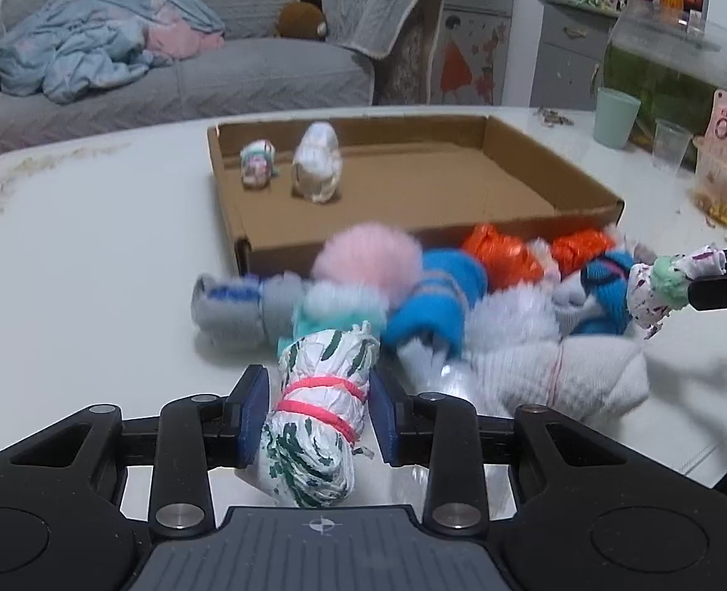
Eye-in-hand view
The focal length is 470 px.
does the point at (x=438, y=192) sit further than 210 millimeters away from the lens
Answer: Yes.
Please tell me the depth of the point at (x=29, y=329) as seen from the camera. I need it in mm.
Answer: In this image, the depth of the point at (x=29, y=329) is roughly 252 millimeters.
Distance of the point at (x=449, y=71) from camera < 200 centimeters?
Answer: Yes.
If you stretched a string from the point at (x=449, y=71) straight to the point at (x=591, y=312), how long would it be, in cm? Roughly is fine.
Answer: Taking depth into account, the point at (x=449, y=71) and the point at (x=591, y=312) are 160 centimeters apart.
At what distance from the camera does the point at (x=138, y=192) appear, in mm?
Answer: The estimated depth of the point at (x=138, y=192) from the camera is 407 millimeters.
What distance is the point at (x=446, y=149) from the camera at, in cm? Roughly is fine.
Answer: The depth of the point at (x=446, y=149) is 52 centimeters.
